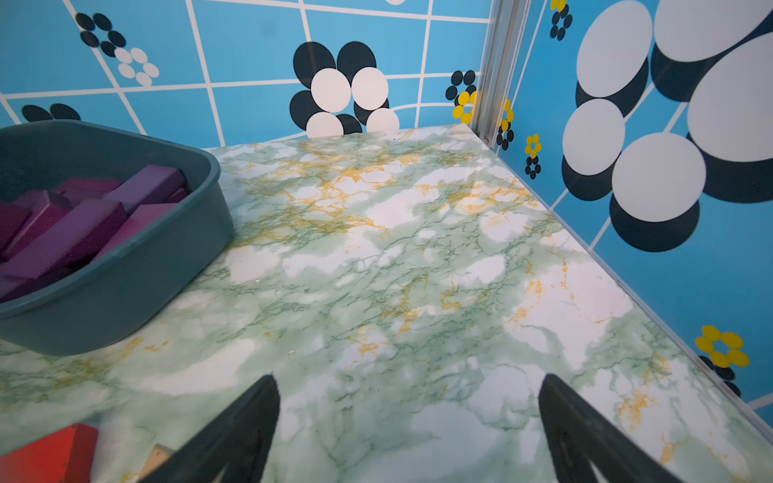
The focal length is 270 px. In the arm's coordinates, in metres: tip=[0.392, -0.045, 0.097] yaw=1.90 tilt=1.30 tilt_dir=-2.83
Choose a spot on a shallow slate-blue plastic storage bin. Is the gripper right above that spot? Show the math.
Shallow slate-blue plastic storage bin: pixel (87, 310)
Going straight down, the gripper lands at: (396, 452)
Offset right in the image ≈ -0.182 m
Offset up in the image ≈ 0.052 m
Image right, in the arm's axes = (cos(yaw), sin(yaw)) = (cos(1.90), sin(1.90)) = (-0.323, 0.946)
Image up, in the arm's axes = (-sin(yaw), cos(yaw)) = (-0.946, -0.323)
Move = offset right · image right + offset up · image up = -0.182 · (-0.323, 0.946) + 0.052 · (-0.946, -0.323) = (0.010, -0.189) m
Goal = tip + move = (0.392, -0.045) + (0.010, -0.189) = (0.402, -0.234) m
Distance to move = √(0.010² + (-0.189)²) = 0.189 m
Lined up (within 0.02 m)? 0.189 ≥ 0.02, so no
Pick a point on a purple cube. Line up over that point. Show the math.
Purple cube: pixel (146, 213)
Going straight down, the gripper lands at: (396, 452)
Offset right in the image ≈ -0.195 m
Offset up in the image ≈ 0.126 m
Image right, in the arm's axes = (cos(yaw), sin(yaw)) = (cos(1.90), sin(1.90)) = (-0.323, 0.946)
Image up, in the arm's axes = (-sin(yaw), cos(yaw)) = (-0.946, -0.323)
Move = offset right · image right + offset up · image up = -0.195 · (-0.323, 0.946) + 0.126 · (-0.946, -0.323) = (-0.056, -0.225) m
Goal = tip + move = (0.392, -0.045) + (-0.056, -0.225) = (0.336, -0.270) m
Distance to move = √((-0.056)² + (-0.225)²) = 0.232 m
Lined up to begin with (within 0.02 m)? 0.232 ≥ 0.02, so no
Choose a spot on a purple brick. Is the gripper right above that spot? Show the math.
Purple brick: pixel (81, 234)
Going straight down, the gripper lands at: (396, 452)
Offset right in the image ≈ -0.214 m
Offset up in the image ≈ 0.097 m
Image right, in the arm's axes = (cos(yaw), sin(yaw)) = (cos(1.90), sin(1.90)) = (-0.323, 0.946)
Image up, in the arm's axes = (-sin(yaw), cos(yaw)) = (-0.946, -0.323)
Move = offset right · image right + offset up · image up = -0.214 · (-0.323, 0.946) + 0.097 · (-0.946, -0.323) = (-0.023, -0.234) m
Goal = tip + move = (0.392, -0.045) + (-0.023, -0.234) = (0.369, -0.279) m
Distance to move = √((-0.023)² + (-0.234)²) = 0.235 m
Lined up (within 0.02 m)? 0.235 ≥ 0.02, so no
